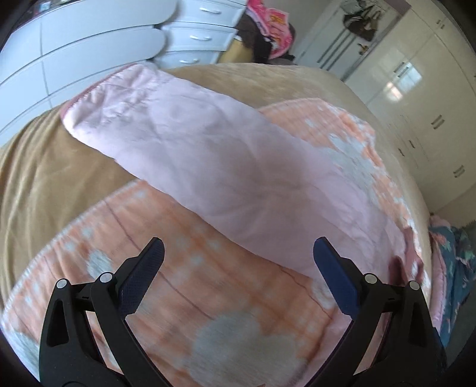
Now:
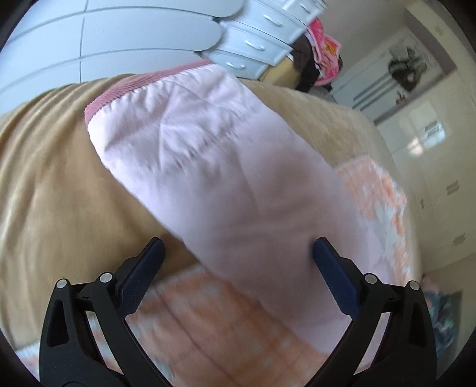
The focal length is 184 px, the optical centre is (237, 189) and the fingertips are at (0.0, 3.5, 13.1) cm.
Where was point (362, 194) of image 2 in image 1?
[304, 125]
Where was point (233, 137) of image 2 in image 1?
[146, 101]
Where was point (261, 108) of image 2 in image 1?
[172, 80]
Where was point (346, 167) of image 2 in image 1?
[277, 105]
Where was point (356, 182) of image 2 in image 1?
[291, 115]
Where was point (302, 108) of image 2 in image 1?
[226, 73]
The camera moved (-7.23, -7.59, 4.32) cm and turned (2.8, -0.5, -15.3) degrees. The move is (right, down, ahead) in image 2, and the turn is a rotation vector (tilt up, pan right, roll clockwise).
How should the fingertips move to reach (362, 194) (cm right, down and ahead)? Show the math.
Match in image 1: (304, 125)
Lens distortion: too large to triangulate
Depth ≈ 27.6 cm
Right of the camera ≈ 22.4 cm
Down from the camera ≈ 0.9 cm
From the fingertips = (right, down, depth) − fingertips = (22.4, 0.9, 27.6) − (0.0, 3.5, 13.1) = (22.4, -2.6, 14.5) cm
Between the fingers? no
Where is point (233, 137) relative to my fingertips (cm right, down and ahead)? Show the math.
Match in image 1: (146, 101)
Lens distortion: too large to triangulate
Depth ≈ 14.2 cm
Right of the camera ≈ -0.4 cm
Down from the camera ≈ -4.2 cm
From the fingertips = (right, down, depth) − fingertips = (-0.4, -4.2, 14.2) − (0.0, 3.5, 13.1) = (-0.4, -7.7, 1.1) cm
Between the fingers? no
